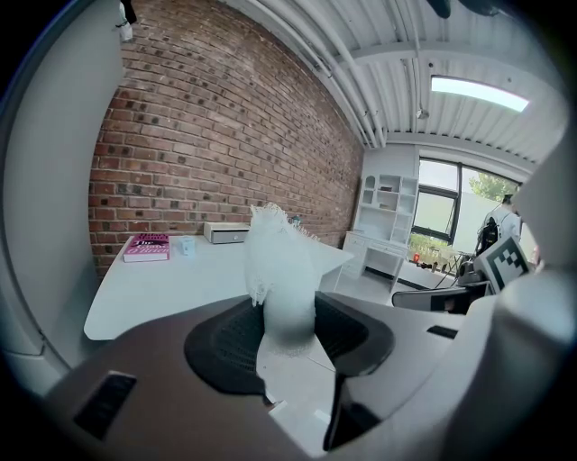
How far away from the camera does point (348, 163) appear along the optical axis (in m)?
2.017

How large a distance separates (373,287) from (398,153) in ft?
8.690

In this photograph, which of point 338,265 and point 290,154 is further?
point 290,154

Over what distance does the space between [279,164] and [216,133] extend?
516 millimetres

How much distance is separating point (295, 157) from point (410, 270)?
2.919m

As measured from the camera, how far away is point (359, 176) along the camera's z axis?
8.360 feet

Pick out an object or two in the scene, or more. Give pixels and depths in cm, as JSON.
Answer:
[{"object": "brick wall", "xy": [207, 135], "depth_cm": 60.6}, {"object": "white tissue", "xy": [279, 270], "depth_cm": 8.0}]

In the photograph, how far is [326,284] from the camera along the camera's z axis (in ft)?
3.291

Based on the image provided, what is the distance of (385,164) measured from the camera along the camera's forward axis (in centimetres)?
230.0

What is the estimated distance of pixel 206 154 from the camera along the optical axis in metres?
0.639

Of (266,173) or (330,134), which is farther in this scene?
(330,134)

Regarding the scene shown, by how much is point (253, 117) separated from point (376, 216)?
2587 mm

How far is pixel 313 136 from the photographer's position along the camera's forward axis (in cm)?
123.8

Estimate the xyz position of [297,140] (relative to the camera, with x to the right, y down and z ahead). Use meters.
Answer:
(0.086, -0.797, 1.095)

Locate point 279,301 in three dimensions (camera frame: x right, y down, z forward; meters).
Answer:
(-0.005, 0.044, 0.077)

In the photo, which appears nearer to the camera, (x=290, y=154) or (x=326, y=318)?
(x=326, y=318)

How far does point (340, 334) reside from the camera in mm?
62

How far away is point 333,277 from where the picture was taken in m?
0.975
